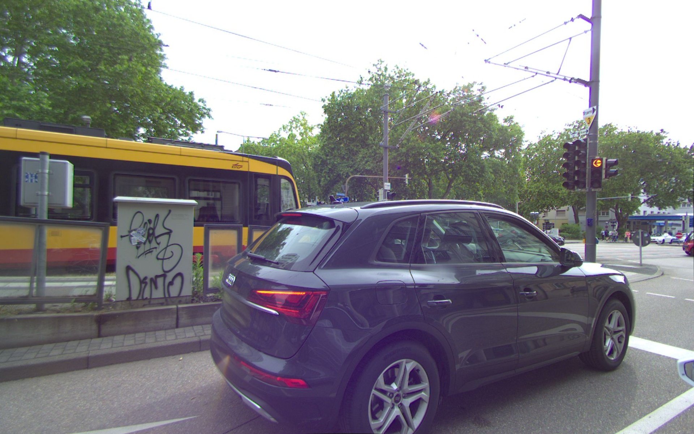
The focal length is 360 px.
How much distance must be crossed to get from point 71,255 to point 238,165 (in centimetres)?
453

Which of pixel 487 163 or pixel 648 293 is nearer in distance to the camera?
pixel 648 293

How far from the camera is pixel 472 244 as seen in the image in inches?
115

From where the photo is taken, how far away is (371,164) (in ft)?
138

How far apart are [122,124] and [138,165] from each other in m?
19.3

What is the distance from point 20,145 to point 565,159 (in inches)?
545

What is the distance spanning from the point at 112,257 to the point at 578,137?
11.0 metres

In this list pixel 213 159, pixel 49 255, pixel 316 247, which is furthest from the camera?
pixel 213 159

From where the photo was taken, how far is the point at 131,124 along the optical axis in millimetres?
27286

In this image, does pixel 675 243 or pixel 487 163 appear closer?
pixel 675 243

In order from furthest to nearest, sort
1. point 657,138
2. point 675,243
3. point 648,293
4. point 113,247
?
1. point 657,138
2. point 675,243
3. point 648,293
4. point 113,247

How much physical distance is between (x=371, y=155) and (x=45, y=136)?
36393mm

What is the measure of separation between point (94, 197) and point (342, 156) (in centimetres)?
4594

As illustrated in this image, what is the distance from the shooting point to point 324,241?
227 cm

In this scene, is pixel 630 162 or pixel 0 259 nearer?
pixel 0 259

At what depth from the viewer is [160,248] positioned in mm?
4227

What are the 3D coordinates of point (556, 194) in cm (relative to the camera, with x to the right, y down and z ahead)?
(4126, -476, 7117)

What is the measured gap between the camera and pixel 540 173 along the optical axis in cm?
7515

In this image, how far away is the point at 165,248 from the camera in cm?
427

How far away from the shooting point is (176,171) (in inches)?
378

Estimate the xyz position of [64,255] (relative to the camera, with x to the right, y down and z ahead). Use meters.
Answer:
(-6.71, 0.81, 8.36)

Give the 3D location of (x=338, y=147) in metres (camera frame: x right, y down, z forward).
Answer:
(-1.39, -8.97, 46.14)

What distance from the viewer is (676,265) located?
13.2 meters
